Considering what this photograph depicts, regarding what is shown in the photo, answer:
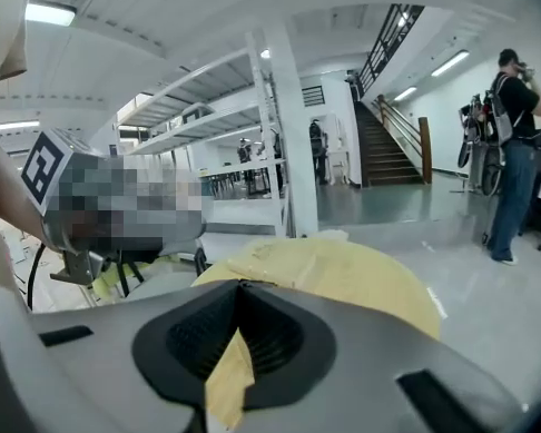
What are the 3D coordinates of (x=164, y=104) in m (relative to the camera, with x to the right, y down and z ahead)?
(-1.139, -1.235, 1.346)

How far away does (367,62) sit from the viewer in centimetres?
411.2

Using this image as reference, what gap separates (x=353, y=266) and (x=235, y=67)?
1.59m

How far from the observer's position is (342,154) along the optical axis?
145.64 inches

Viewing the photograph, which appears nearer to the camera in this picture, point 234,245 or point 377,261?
point 377,261

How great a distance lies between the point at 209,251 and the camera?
177.6 centimetres

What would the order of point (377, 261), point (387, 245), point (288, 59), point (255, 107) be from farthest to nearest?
point (387, 245) > point (288, 59) > point (255, 107) > point (377, 261)

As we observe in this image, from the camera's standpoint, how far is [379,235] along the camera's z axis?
5.563 ft

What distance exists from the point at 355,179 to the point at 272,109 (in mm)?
2788

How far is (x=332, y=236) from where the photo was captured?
1.35 m

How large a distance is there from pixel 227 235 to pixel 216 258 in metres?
0.55

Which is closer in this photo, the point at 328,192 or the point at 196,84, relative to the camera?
the point at 196,84

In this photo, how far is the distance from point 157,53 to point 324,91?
258.17 inches

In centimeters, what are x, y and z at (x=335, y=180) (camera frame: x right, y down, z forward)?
(163.4, -84.8, 406.9)

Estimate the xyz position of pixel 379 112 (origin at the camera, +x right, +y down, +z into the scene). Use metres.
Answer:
(3.615, -3.116, 4.423)

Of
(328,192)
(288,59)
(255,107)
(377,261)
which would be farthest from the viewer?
(328,192)

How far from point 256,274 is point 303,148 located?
52.05 inches

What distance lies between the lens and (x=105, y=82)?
1375 mm

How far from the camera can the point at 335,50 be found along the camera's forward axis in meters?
4.79

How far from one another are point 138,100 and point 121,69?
12.833 ft

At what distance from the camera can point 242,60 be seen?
0.98m

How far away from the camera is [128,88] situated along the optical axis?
1.73 metres
